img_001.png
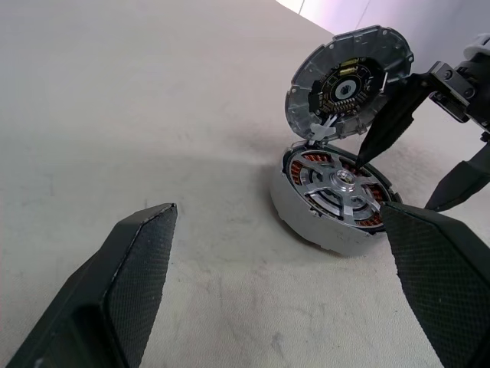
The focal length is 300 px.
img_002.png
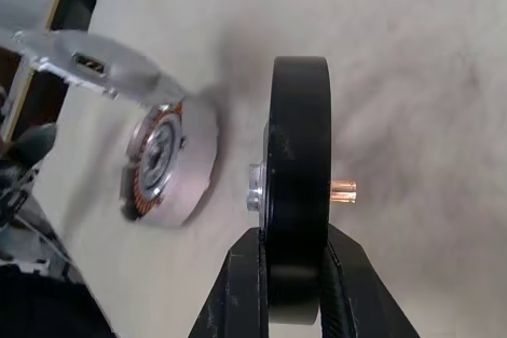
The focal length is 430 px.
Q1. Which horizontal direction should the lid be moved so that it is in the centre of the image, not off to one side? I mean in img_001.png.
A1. left

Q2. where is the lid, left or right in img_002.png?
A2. left

